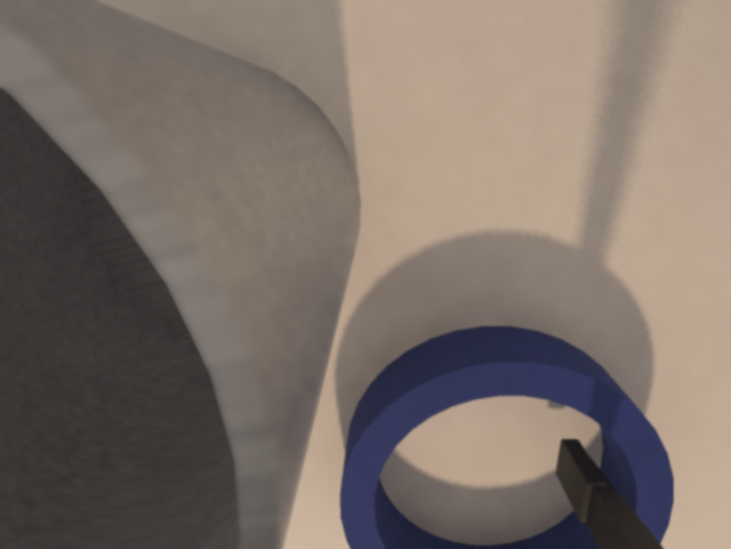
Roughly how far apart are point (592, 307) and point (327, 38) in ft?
0.36

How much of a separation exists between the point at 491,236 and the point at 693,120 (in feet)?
0.20

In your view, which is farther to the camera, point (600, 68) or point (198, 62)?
point (600, 68)

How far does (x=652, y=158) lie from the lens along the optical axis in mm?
137

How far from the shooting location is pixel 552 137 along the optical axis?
5.37 inches

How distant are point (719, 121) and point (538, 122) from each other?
48 mm

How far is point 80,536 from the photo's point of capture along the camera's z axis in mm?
80

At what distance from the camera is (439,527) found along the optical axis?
0.18 meters

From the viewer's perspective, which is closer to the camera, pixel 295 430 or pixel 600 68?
pixel 295 430

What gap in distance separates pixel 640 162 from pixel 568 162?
20mm

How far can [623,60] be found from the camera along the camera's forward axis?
0.426 feet

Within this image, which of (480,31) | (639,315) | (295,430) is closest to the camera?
(295,430)

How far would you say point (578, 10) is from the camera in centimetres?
12.7

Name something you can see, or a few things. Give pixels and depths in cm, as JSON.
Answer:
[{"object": "mug", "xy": [109, 318], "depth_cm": 13.8}]

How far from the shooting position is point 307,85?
13.5 cm

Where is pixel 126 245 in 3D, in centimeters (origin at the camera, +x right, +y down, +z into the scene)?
(-7.1, -0.9, 14.7)

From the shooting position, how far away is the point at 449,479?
172mm

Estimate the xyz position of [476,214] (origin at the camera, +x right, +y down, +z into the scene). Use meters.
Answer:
(0.032, -0.017, 0.144)
